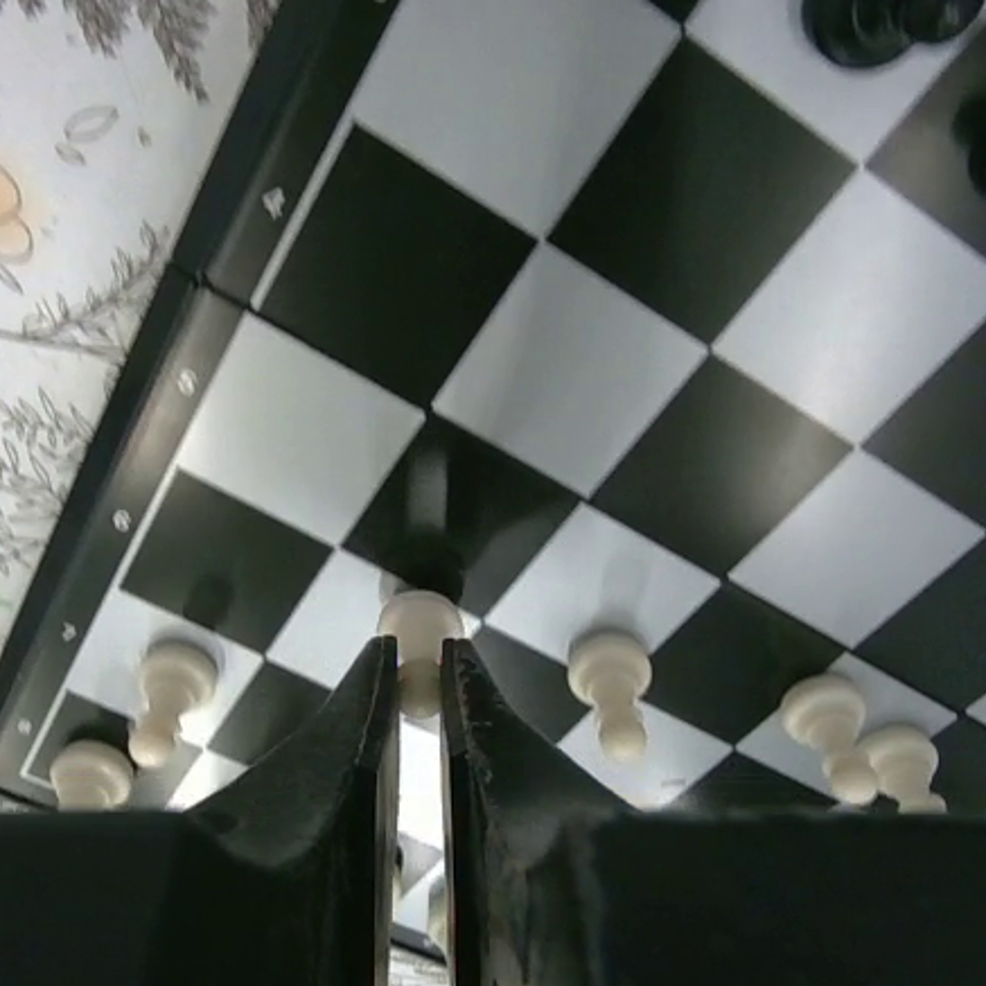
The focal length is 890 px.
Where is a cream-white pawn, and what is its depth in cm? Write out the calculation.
Position in the image: (610, 671)
Edge pixels: (576, 697), (639, 697)
Size in the image = 639 − 576 = 63 px
Actual size ≈ 1.2 cm
Depth = focal length × actual size ÷ size in the image = 890 × 1.2 ÷ 63 = 17.0 cm
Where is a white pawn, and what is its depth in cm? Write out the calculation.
Position in the image: (820, 709)
Edge pixels: (801, 682), (877, 786)
Size in the image = √((877 − 801)² + (786 − 682)²) = 129 px
Actual size ≈ 2.3 cm
Depth = focal length × actual size ÷ size in the image = 890 × 2.3 ÷ 129 = 15.9 cm
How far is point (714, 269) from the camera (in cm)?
13.0
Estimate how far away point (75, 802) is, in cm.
18.9
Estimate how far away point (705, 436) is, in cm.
14.5
